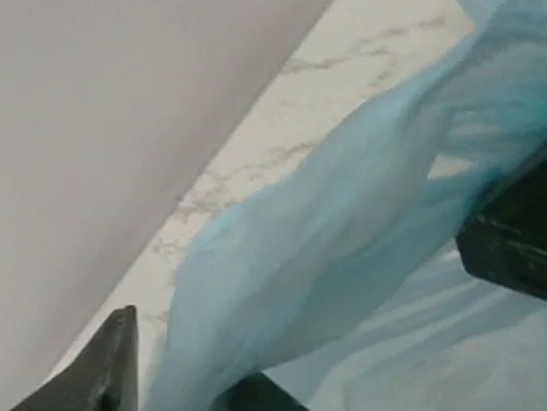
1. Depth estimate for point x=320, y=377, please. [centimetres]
45.1 centimetres
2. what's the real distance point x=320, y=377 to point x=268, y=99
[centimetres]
29.4 centimetres
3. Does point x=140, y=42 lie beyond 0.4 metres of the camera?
yes
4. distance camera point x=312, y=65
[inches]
25.7 inches
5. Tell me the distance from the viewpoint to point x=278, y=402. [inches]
3.8 inches
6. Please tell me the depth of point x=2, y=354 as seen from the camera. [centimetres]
57.6 centimetres
